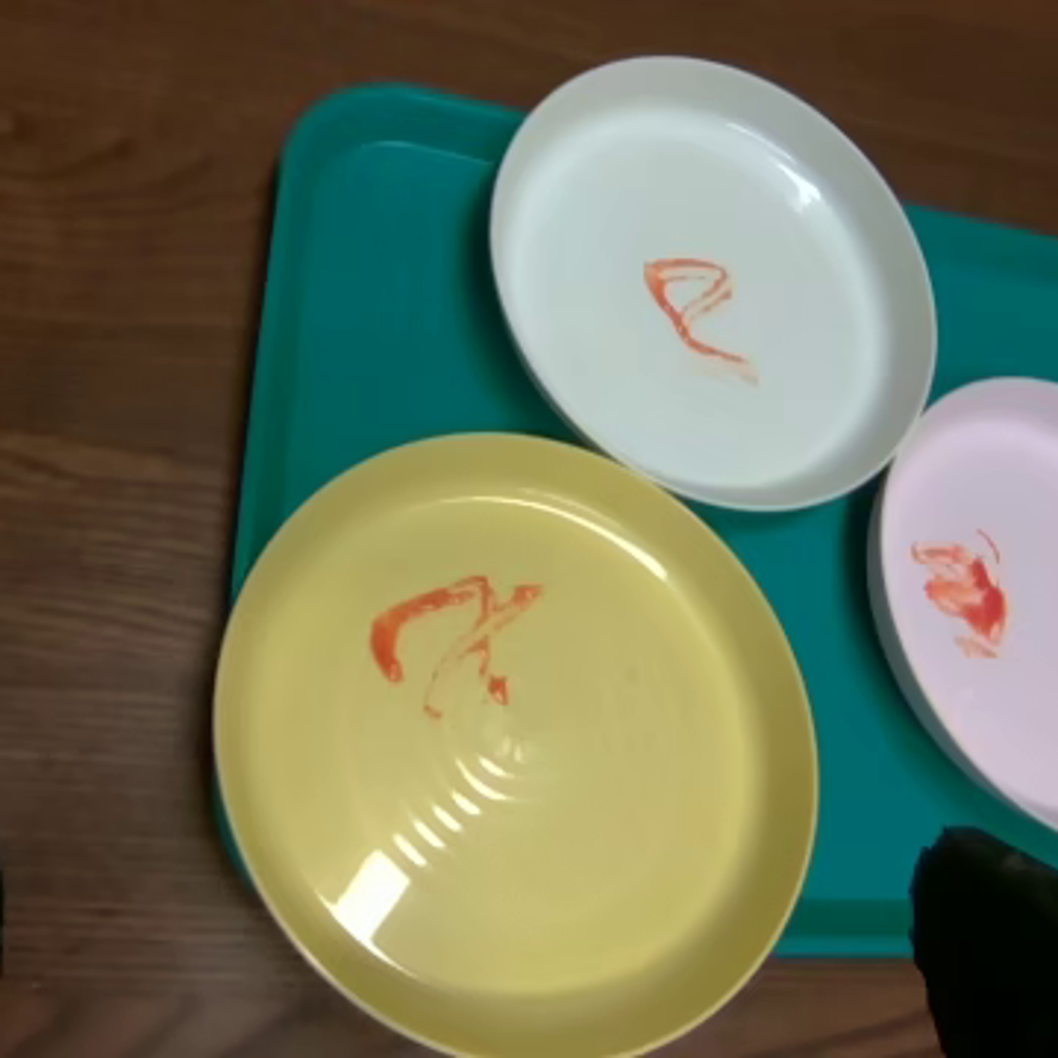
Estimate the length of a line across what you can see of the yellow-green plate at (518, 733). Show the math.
Real size ≈ 18.2 cm
Edges: (216, 746), (812, 746)
Apparent size = 812 - 216 = 596 px
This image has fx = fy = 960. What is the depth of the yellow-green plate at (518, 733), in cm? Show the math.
Distance = focal length × real size / apparent size = 960 × 18.2 / 596 = 29.3 cm
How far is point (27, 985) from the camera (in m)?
0.25
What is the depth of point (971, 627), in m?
0.36
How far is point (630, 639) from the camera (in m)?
0.31
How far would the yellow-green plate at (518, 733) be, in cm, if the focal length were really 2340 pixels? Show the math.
Distance = focal length × real size / apparent size = 2340 × 18.2 / 596 = 71.5 cm
